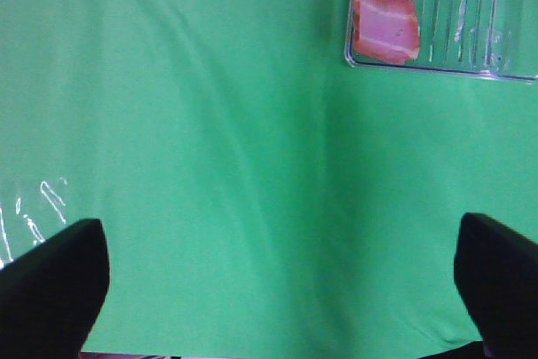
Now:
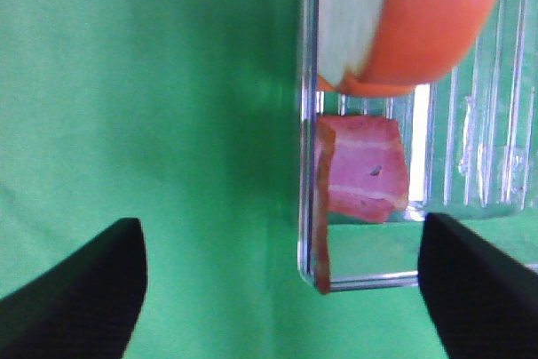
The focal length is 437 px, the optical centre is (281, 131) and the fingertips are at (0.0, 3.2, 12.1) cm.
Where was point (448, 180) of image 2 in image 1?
[446, 46]
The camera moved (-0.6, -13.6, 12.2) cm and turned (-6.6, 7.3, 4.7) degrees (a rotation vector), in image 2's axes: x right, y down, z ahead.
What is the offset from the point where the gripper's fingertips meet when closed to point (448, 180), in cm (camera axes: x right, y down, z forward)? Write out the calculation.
In image 1: (446, 46)
Lens distortion: small
Corrected for the turn = (446, 46) rotated by (6.6, -7.3, -4.7) degrees = (380, -14)
Parallax in y = -14 − 180 = -194 px
Pixels from centre = -14 − 131 = -145 px
Depth = (focal length × move down − pixels from centre × move ahead) / parallax = (437 × (-13.6) − (-145) × 12.2) / (-194) = (-5943.2 − (-1769)) / (-194) = -4174.2 / (-194) = 21.5 cm
Right of the camera = (x − centre x) × depth / focal length = (448 − 281) × 21.5 / 437 = 8.2 cm
Down from the camera = (y − centre y) × depth / focal length = (180 − 131) × 21.5 / 437 = 2.4 cm
Offset = (right, down, depth) − fingertips = (8.2, 2.4, 21.5) − (0.0, 3.2, 12.1) = (8.2, -0.8, 9.4) cm
Between the fingers? no
